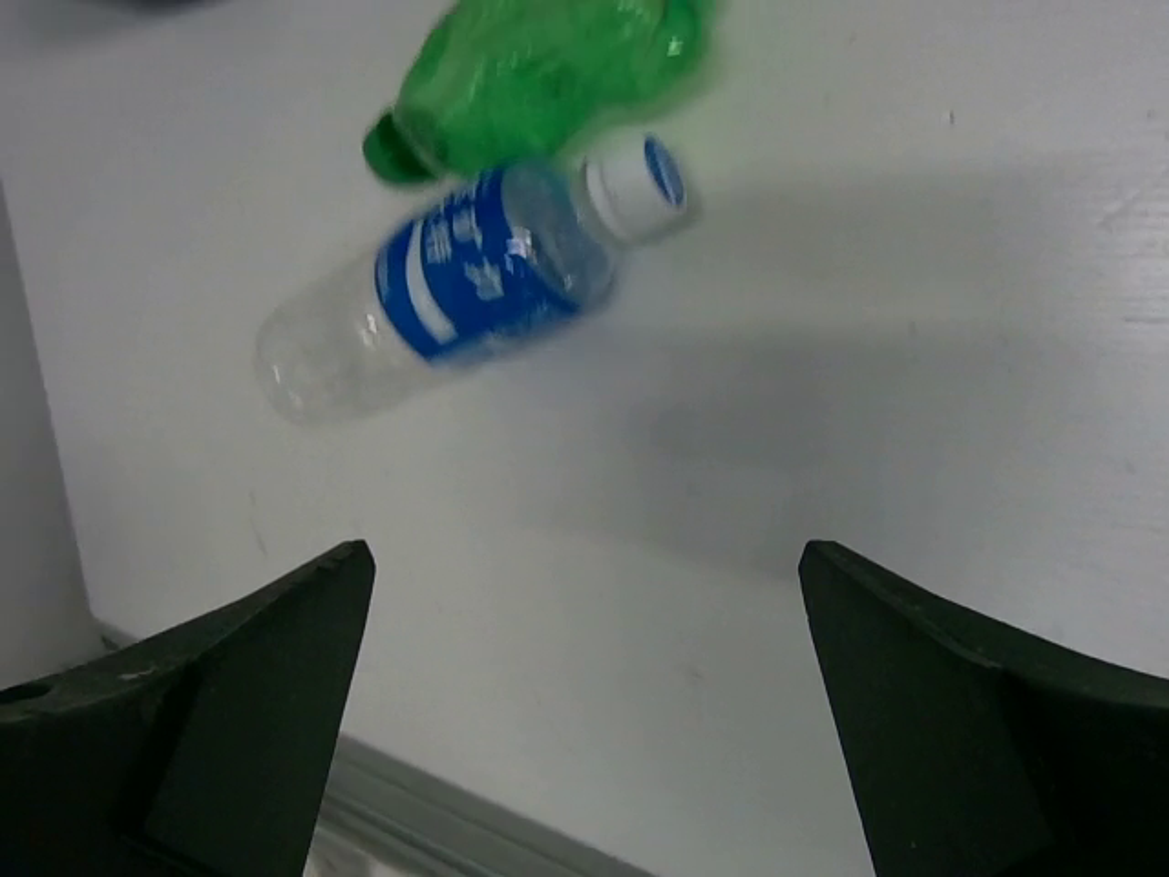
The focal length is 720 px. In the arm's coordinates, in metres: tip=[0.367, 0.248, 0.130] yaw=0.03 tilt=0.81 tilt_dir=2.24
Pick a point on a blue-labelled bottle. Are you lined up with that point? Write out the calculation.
Blue-labelled bottle: at (514, 256)
Where the gripper would land, going straight down: (790, 434)
Gap right in the image ≈ -0.080 m
Gap up in the image ≈ 0.064 m
Image right, in the arm's axes = (cos(yaw), sin(yaw)) = (cos(0.03), sin(0.03)) = (1.000, 0.030)
Image up, in the arm's axes = (-sin(yaw), cos(yaw)) = (-0.030, 1.000)
Move = gap right * image right + gap up * image up = -0.080 * (1.000, 0.030) + 0.064 * (-0.030, 1.000) = (-0.082, 0.062) m
Goal = tip + move = (0.367, 0.248) + (-0.082, 0.062) = (0.285, 0.310) m
Length of the move = sqrt((-0.082)^2 + 0.062^2) = 0.103 m
Lined up (within 0.02 m)? 0.103 >= 0.02, so no
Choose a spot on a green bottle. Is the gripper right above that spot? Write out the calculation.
Green bottle: at (508, 77)
Where the gripper would land, going straight down: (790, 434)
Gap right in the image ≈ -0.093 m
Gap up in the image ≈ 0.127 m
Image right, in the arm's axes = (cos(yaw), sin(yaw)) = (cos(0.03), sin(0.03)) = (1.000, 0.030)
Image up, in the arm's axes = (-sin(yaw), cos(yaw)) = (-0.030, 1.000)
Move = gap right * image right + gap up * image up = -0.093 * (1.000, 0.030) + 0.127 * (-0.030, 1.000) = (-0.097, 0.124) m
Goal = tip + move = (0.367, 0.248) + (-0.097, 0.124) = (0.270, 0.372) m
Length of the move = sqrt((-0.097)^2 + 0.124^2) = 0.157 m
Lined up (within 0.02 m)? 0.157 >= 0.02, so no
